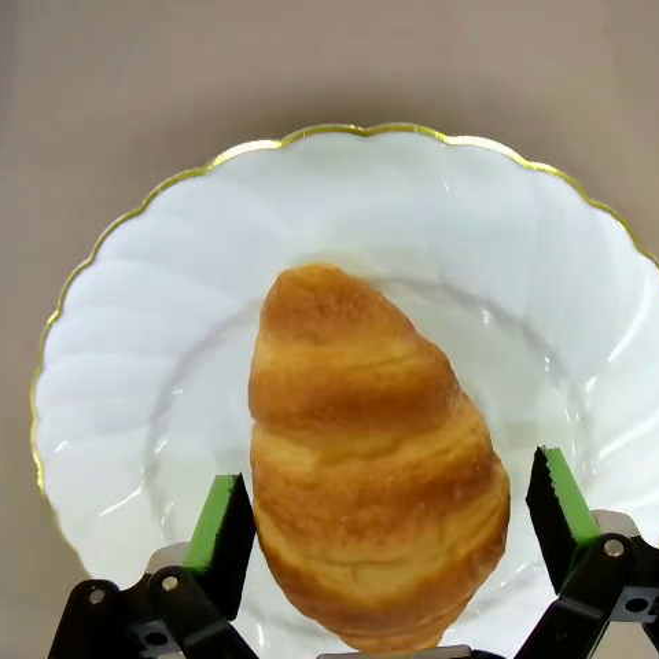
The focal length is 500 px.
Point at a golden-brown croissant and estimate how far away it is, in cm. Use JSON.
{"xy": [374, 474], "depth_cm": 10.6}
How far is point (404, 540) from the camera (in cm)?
10.7
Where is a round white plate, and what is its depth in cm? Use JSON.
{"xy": [569, 316], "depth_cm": 12.4}
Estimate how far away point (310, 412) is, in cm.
10.6
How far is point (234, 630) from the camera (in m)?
0.080
